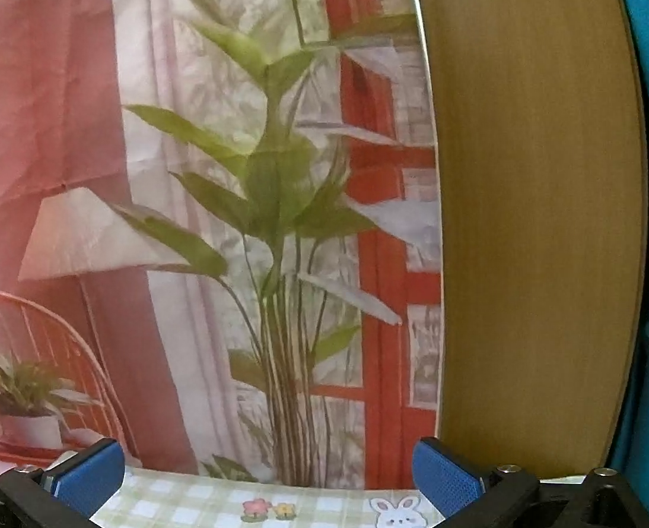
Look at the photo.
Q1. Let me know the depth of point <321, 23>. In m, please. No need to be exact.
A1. 0.51 m.

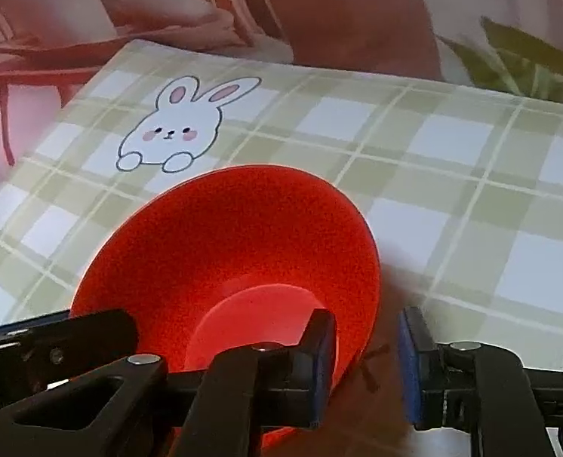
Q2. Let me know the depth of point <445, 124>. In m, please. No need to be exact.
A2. 0.27 m.

